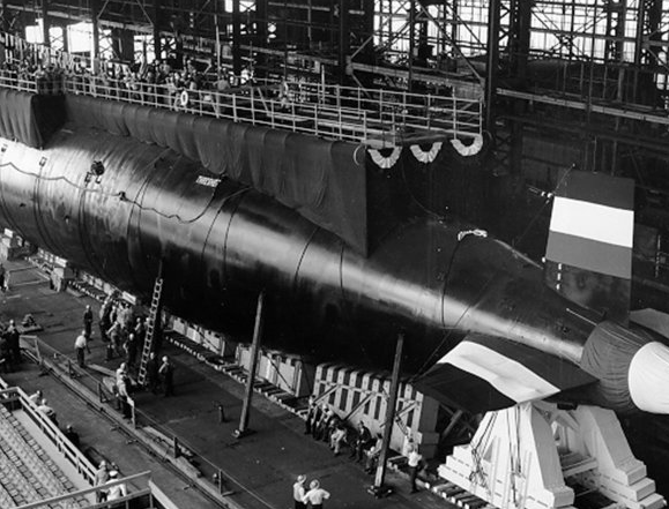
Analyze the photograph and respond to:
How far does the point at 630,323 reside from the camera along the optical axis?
2155 cm

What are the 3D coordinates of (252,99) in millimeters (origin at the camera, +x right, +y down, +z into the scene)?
(-2294, -4325, 28366)

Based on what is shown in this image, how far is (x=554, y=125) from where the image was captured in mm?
31094

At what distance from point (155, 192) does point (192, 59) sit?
17575mm

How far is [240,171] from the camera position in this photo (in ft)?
96.8

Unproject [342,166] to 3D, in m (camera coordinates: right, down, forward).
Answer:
(0.20, -2.19, 25.40)

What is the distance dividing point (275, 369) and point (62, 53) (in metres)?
22.7

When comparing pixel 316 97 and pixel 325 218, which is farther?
pixel 316 97

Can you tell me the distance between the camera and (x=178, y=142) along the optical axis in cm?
3220

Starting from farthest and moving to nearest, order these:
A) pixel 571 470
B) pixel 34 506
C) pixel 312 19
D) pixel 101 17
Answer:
pixel 101 17
pixel 312 19
pixel 571 470
pixel 34 506

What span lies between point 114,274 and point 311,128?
10.5 meters

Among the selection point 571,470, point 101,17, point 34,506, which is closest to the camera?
point 34,506

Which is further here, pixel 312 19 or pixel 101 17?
pixel 101 17

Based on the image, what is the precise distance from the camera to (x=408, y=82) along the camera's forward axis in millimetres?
35059

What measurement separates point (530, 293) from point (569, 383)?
246 cm

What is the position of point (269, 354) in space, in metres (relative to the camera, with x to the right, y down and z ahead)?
(-1.91, 2.97, 29.93)

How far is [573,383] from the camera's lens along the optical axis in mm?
21068

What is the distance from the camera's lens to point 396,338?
24.9m

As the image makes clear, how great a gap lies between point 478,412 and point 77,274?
23.7m

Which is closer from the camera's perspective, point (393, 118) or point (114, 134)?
point (393, 118)

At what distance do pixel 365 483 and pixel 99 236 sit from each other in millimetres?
14700

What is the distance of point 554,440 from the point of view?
74.4 feet

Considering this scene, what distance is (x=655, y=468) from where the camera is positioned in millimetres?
25827
